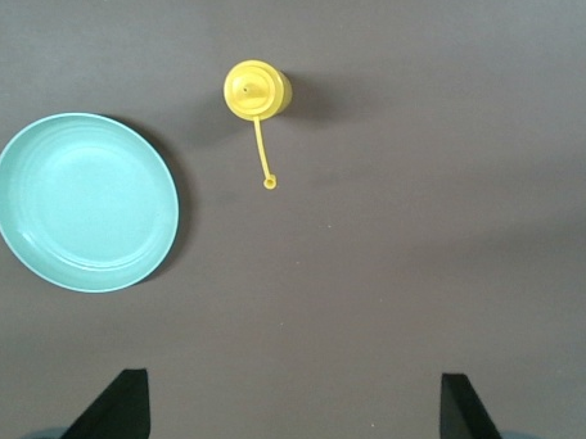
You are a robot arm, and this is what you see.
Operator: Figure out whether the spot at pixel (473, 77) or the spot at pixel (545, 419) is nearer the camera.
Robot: The spot at pixel (473, 77).
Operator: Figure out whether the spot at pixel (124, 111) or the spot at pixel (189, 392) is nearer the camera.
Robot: The spot at pixel (124, 111).
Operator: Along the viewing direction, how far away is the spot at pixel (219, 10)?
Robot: 51.0 cm.
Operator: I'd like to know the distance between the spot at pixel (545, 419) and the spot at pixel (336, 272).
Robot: 33.4 cm.
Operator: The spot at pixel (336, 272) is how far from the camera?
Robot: 57.9 cm.
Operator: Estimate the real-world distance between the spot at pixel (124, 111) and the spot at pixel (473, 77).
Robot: 37.5 cm.
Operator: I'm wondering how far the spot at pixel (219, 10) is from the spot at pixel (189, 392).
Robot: 44.9 cm.
